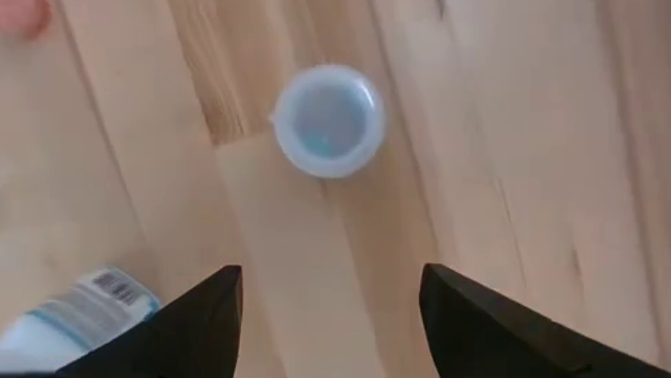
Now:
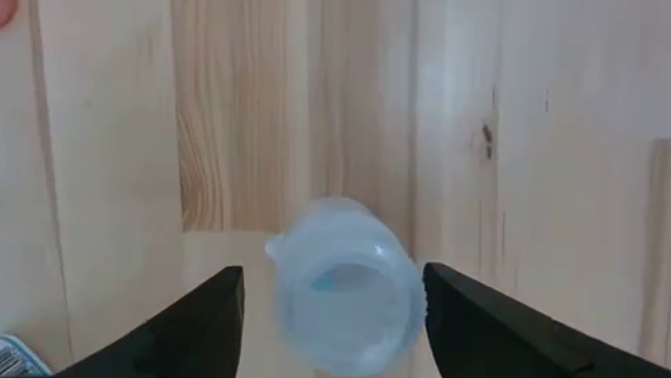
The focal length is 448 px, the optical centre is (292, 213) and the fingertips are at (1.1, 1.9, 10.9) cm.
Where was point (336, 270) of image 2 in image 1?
[326, 113]
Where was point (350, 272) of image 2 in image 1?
[337, 106]
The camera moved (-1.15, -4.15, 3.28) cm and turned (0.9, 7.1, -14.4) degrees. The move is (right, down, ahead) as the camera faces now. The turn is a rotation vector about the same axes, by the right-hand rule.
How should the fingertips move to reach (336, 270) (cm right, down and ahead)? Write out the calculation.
Same point in image 1: (326, 113)
Lens distortion: small
With the camera's turn undone = (326, 113) rotated by (-0.9, -7.1, 14.4) degrees = (294, 125)
Shift in y = 125 − 270 = -145 px
Pixels from centre = 125 − 213 = -88 px
Depth = (focal length × move down − pixels from centre × move ahead) / shift = (448 × (-4.15) − (-88) × 3.28) / (-145) = (-1859.2 − (-288.64)) / (-145) = -1570.56 / (-145) = 10.8 cm
Right of the camera = (x − centre x) × depth / focal length = (336 − 292) × 10.8 / 448 = 1.1 cm
Down from the camera = (y − centre y) × depth / focal length = (270 − 213) × 10.8 / 448 = 1.4 cm
From the fingertips = (right, down, depth) − fingertips = (1.1, 1.4, 10.8) − (1.1, 1.9, 10.9) = (0.0, -0.5, -0.1) cm
Is that point where the fingertips would close? yes
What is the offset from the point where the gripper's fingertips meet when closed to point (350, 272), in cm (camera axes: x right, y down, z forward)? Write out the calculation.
Same point in image 1: (337, 106)
Lens distortion: small
With the camera's turn undone = (337, 106) rotated by (-0.9, -7.1, 14.4) degrees = (306, 122)
Shift in y = 122 − 272 = -150 px
Pixels from centre = 122 − 213 = -91 px
Depth = (focal length × move down − pixels from centre × move ahead) / shift = (448 × (-4.15) − (-91) × 3.28) / (-150) = (-1859.2 − (-298.48)) / (-150) = -1560.72 / (-150) = 10.4 cm
Right of the camera = (x − centre x) × depth / focal length = (350 − 292) × 10.4 / 448 = 1.3 cm
Down from the camera = (y − centre y) × depth / focal length = (272 − 213) × 10.4 / 448 = 1.4 cm
From the fingertips = (right, down, depth) − fingertips = (1.3, 1.4, 10.4) − (1.1, 1.9, 10.9) = (0.2, -0.5, -0.5) cm
Is that point where the fingertips would close? yes
